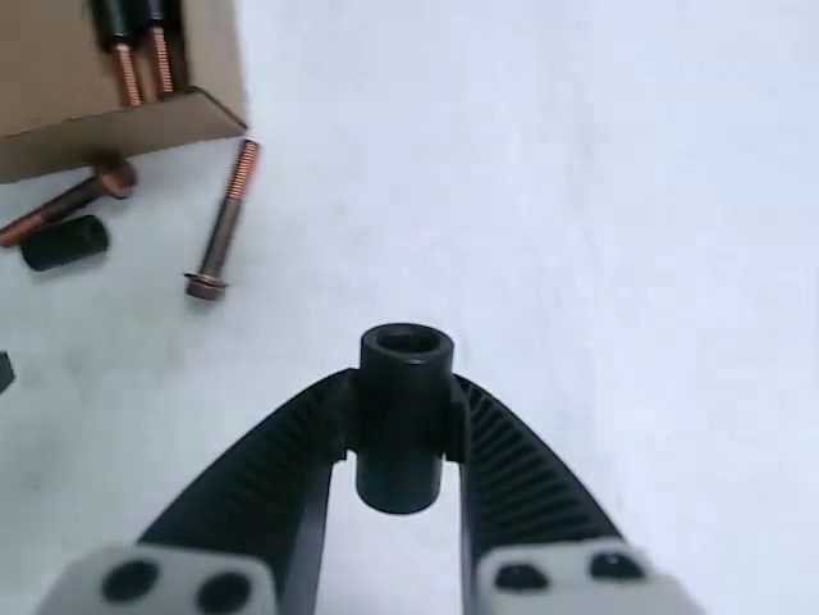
<question>Range to the held sleeve?</question>
<answer>12.4 cm</answer>
<question>Quick check: the held sleeve wider than 1.3 cm? Write 1 for yes and 0 for no.</question>
<answer>1</answer>
<question>What's the span of the held sleeve along its longest direction?</question>
<answer>4.5 cm</answer>
